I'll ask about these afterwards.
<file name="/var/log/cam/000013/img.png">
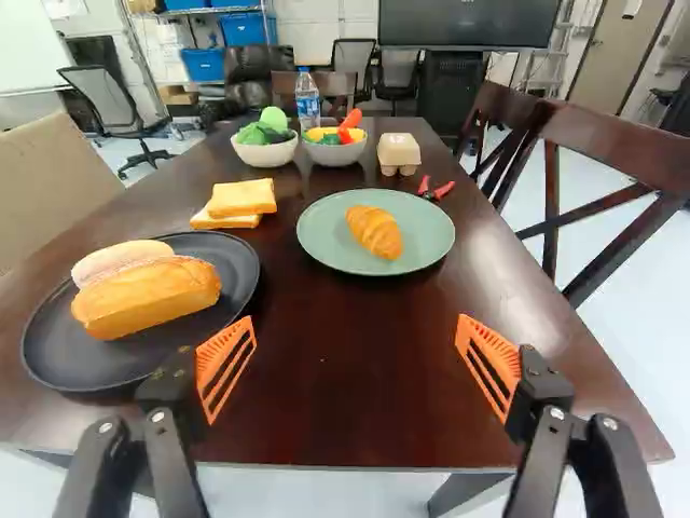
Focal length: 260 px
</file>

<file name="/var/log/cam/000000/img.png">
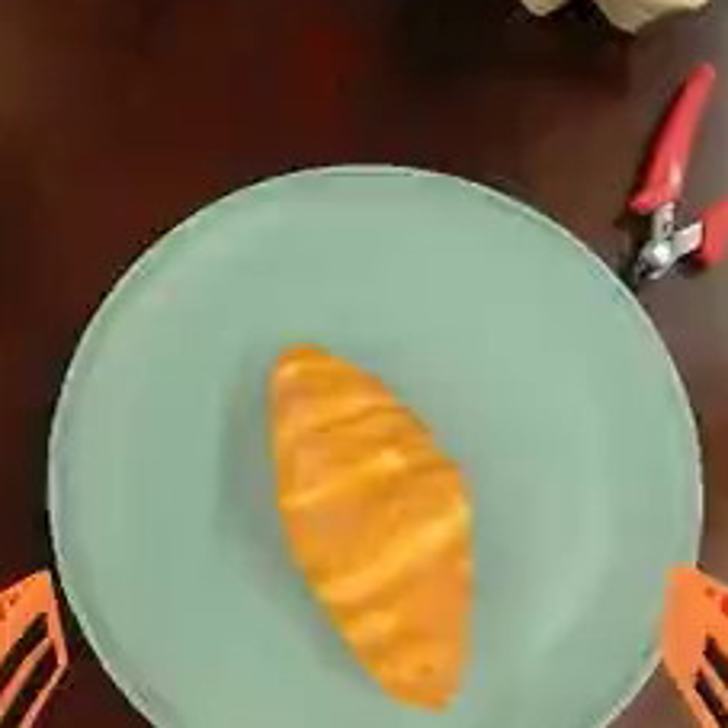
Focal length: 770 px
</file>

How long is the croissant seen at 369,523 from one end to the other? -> Approx. 12.2 cm
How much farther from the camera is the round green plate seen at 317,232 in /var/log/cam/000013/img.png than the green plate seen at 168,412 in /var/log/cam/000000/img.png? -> 12.1 cm
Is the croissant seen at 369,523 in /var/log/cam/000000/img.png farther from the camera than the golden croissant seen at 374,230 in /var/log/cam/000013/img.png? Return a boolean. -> False
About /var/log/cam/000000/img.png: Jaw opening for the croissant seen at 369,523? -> Approx. 6.7 cm
